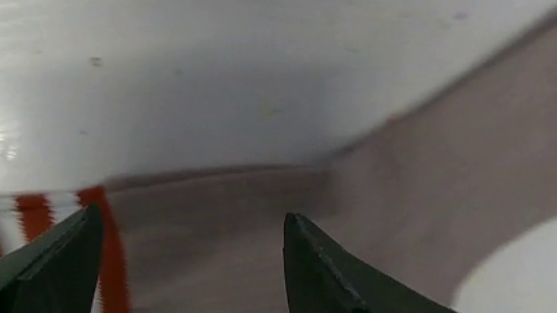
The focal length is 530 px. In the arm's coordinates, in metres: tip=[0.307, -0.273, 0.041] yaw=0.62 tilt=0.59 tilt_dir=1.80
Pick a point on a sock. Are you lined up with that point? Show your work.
Sock: pixel (533, 133)
Spot straight below the gripper: (172, 180)
Error right in the picture ≈ 0.143 m
Error up in the picture ≈ 0.009 m
Picture right, in the arm's axes = (cos(yaw), sin(yaw)) = (cos(0.62), sin(0.62)) = (0.814, 0.581)
Picture up, in the arm's axes = (-sin(yaw), cos(yaw)) = (-0.581, 0.814)
Move = error right × picture right + error up × picture up = 0.143 × (0.814, 0.581) + 0.009 × (-0.581, 0.814) = (0.111, 0.090) m
Target = tip + move = (0.307, -0.273) + (0.111, 0.090) = (0.418, -0.183) m
Distance to move = √(0.111² + 0.090²) = 0.143 m
Lined up (within 0.02 m)? 0.143 ≥ 0.02, so no
